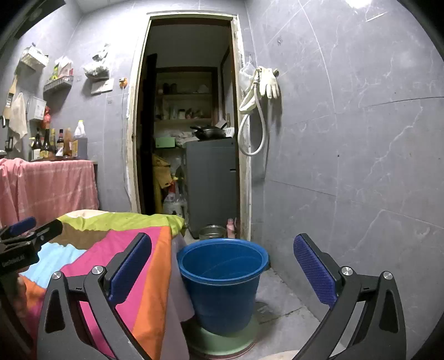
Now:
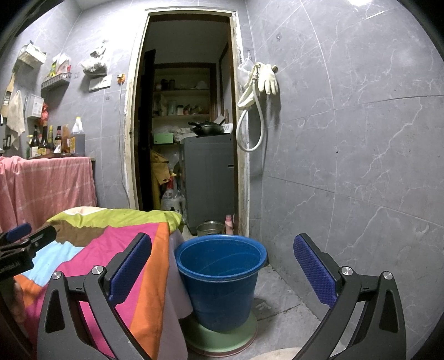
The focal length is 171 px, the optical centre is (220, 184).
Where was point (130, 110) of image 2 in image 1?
[132, 114]
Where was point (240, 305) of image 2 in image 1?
[242, 308]
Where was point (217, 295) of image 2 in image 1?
[219, 298]
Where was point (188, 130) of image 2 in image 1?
[189, 134]
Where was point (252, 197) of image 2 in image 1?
[253, 201]
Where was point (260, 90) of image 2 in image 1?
[261, 94]
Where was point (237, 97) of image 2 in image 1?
[239, 101]
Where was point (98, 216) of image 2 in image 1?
[100, 220]
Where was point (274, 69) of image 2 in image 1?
[275, 73]
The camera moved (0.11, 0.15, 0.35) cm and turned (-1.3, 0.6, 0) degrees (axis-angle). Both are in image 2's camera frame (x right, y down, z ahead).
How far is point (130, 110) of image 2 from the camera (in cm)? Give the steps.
In image 1: (132, 114)
Lens distortion: too large to triangulate
Estimated depth ≈ 86.3 cm
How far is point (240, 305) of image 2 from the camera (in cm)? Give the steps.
In image 1: (242, 308)
Lens distortion: too large to triangulate
Estimated depth ≈ 40.0 cm
